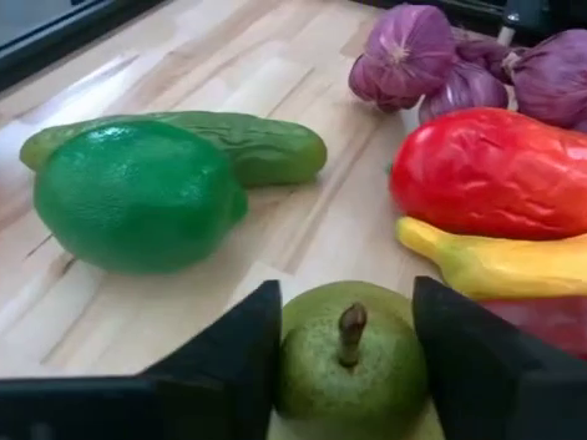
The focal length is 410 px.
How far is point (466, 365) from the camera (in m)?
0.076
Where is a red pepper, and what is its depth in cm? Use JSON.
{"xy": [504, 176], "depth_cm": 18.4}
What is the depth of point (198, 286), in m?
0.193
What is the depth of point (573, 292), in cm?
16.7
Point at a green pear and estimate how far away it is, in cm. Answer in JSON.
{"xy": [350, 398], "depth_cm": 8.4}
